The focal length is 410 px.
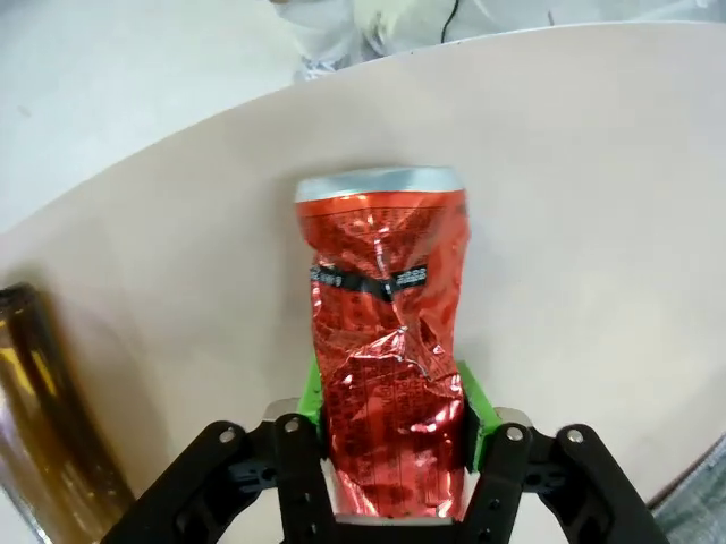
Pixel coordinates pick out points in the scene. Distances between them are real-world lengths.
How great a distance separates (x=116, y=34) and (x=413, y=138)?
38.10 inches

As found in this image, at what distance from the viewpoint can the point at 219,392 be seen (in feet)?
0.50

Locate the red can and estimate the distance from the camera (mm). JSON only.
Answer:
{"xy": [386, 319], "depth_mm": 111}

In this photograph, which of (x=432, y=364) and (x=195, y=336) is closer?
(x=432, y=364)

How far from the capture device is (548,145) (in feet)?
0.49

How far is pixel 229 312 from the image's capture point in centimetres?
14.5

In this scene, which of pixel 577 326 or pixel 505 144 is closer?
pixel 505 144

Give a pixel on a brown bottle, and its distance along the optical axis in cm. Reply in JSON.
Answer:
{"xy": [34, 397], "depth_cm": 11.3}

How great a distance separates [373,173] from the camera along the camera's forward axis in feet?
0.37

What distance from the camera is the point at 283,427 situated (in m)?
0.11

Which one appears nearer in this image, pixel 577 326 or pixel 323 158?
pixel 323 158

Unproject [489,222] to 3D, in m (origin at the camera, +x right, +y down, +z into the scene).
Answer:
(0.049, -0.021, 0.152)

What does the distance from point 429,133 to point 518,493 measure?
0.390 ft

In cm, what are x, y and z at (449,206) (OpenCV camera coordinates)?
(2.4, -2.0, 11.1)

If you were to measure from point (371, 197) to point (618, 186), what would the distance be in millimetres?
125

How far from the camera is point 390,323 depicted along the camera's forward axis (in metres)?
0.11

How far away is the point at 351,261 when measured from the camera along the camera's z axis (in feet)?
0.36

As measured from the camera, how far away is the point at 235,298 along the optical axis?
14.4 cm

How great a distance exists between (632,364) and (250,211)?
0.648 feet
